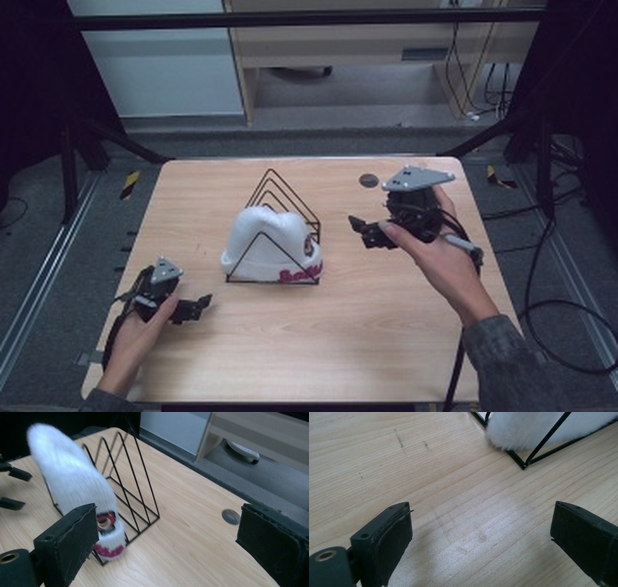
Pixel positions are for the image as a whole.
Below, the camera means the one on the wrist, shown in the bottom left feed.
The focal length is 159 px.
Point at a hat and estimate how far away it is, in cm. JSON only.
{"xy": [73, 480], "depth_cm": 17.9}
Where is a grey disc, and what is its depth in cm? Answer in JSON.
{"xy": [230, 517], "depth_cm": 39.7}
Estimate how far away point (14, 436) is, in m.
1.207
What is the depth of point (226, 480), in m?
1.429
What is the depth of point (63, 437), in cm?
19.7
